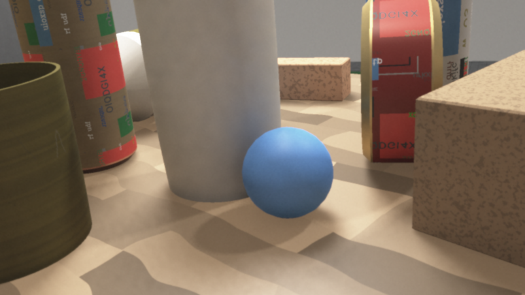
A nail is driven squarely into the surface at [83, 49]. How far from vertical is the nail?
Around 90 degrees.
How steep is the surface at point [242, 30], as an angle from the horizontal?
Around 90 degrees.
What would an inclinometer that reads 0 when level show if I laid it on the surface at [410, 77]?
Around 77 degrees.
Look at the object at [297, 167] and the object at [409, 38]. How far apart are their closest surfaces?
Around 25 mm.
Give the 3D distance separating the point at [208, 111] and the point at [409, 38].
Around 94 mm.
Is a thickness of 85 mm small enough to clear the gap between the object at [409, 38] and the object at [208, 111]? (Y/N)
N.
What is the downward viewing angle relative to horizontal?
Around 20 degrees.
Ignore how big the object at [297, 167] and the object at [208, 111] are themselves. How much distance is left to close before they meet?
Around 6 mm.
